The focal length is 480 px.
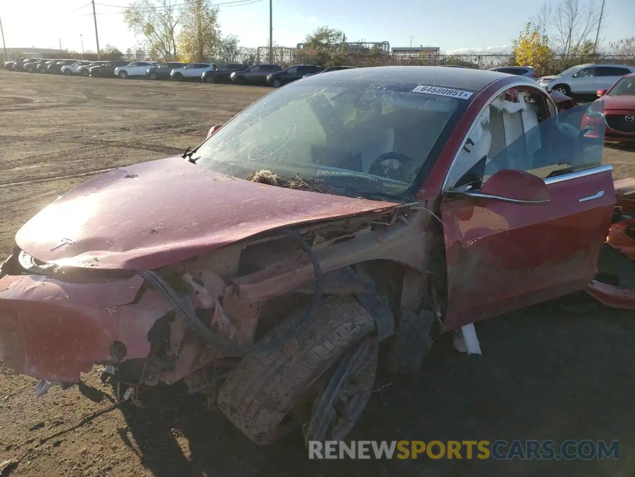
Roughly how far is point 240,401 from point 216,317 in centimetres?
45

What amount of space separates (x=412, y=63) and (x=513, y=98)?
34.3 meters

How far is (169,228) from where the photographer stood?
6.48 ft

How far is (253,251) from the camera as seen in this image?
2059mm

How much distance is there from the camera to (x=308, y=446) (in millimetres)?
2104

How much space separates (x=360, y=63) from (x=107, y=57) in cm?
3929

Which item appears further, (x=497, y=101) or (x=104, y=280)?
(x=497, y=101)

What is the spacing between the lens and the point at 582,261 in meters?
3.17

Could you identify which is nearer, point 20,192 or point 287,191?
point 287,191

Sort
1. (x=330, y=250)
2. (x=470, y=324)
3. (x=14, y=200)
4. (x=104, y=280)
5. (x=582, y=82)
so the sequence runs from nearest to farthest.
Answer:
(x=104, y=280) → (x=330, y=250) → (x=470, y=324) → (x=14, y=200) → (x=582, y=82)

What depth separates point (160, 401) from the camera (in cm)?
257

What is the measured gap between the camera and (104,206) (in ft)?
7.55

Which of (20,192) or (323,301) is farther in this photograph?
(20,192)

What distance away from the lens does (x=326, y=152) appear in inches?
108

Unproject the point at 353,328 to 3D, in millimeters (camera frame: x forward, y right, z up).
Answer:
(2172, 160, -402)

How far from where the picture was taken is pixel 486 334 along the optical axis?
3324mm

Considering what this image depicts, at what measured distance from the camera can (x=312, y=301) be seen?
203 centimetres

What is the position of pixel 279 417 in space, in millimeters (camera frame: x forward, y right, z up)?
(2016, -156, -748)

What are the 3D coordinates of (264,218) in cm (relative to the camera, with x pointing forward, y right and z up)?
(200, -22, 8)

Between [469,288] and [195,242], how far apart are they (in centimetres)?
151

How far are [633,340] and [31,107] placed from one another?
59.0ft

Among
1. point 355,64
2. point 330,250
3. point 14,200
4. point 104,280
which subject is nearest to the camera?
point 104,280

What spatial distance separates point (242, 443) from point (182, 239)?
1086 millimetres
